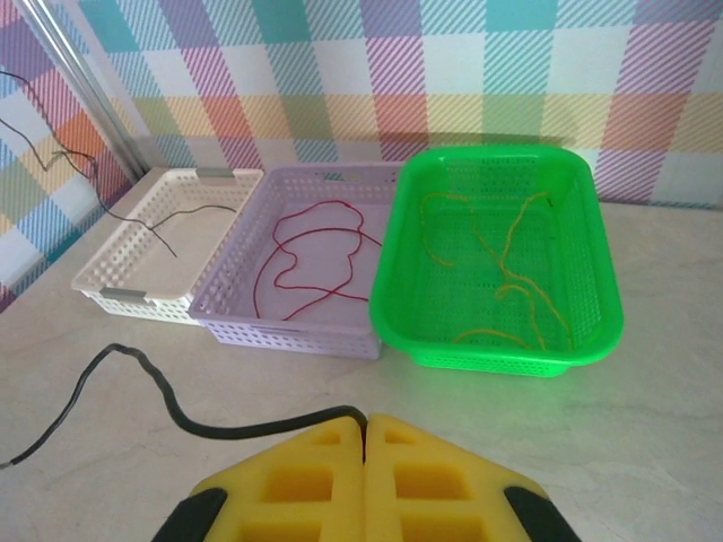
Estimate the depth separation of pixel 591,44 relative to pixel 528,524. Roughly is fine.
My estimate is 51 cm.

If you stretched a string from pixel 528,524 straight to pixel 333,491, how long would it be? Roughly is fine.
Around 3 cm.

Tell me how far into the scene pixel 427,404 sits, measured from the camera. Roughly is fine.
It's roughly 52 cm from the lens.

distance from camera to pixel 165,291? Roughly is fine.
Looks like 72 cm.

how far is it pixel 165,291 to pixel 427,404
Roughly is fine.
They're about 46 cm apart.

So how far away from us is pixel 142,346 in this picture? Roughly is fine.
About 66 cm.

Give me the depth of pixel 333,491. Roughly is fine.
About 7 cm.

